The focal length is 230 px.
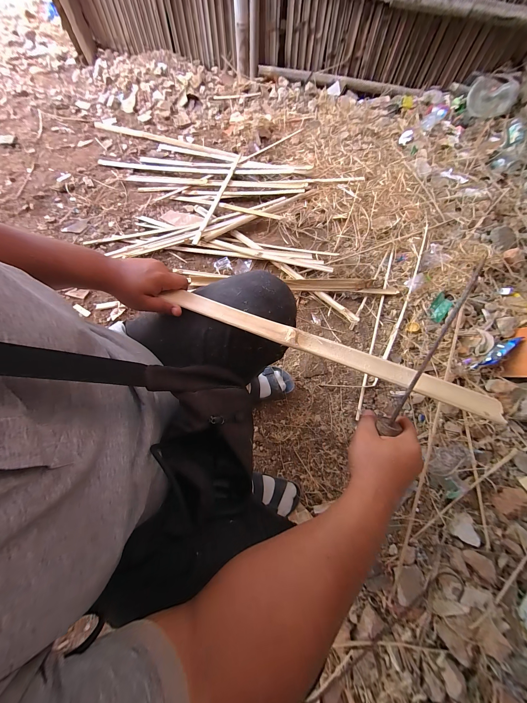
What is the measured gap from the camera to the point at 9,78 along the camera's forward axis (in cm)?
138.6

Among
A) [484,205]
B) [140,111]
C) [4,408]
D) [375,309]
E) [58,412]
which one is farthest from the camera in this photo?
[140,111]

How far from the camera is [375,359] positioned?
33.4cm

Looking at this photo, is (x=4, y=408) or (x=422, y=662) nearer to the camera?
(x=4, y=408)

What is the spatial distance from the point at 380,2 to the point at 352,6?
0.425ft

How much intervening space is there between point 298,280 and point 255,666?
2.876 feet

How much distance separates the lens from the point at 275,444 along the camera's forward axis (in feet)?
2.371

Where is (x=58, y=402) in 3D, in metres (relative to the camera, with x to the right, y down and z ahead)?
(-0.181, 0.045, 0.204)

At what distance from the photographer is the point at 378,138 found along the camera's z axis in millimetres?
1215

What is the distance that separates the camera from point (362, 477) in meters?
0.270

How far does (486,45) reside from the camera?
1.193 m

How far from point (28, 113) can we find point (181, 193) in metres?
1.124

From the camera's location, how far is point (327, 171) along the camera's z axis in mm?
1081

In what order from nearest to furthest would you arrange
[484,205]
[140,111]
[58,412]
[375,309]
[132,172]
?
[58,412] → [375,309] → [484,205] → [132,172] → [140,111]

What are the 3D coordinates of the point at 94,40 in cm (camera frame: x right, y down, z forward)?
(-109.3, -200.8, 149.1)

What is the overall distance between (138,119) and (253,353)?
1.692 meters

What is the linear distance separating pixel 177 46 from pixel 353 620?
8.874 ft

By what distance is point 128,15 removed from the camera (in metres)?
1.351

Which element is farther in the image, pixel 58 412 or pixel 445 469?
pixel 445 469

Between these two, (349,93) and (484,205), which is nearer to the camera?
(484,205)

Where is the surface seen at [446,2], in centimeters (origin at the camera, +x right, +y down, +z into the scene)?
(85.8, -163.5, 108.2)

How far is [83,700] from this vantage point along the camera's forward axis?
14.3 centimetres

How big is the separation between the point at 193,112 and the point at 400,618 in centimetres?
226.3
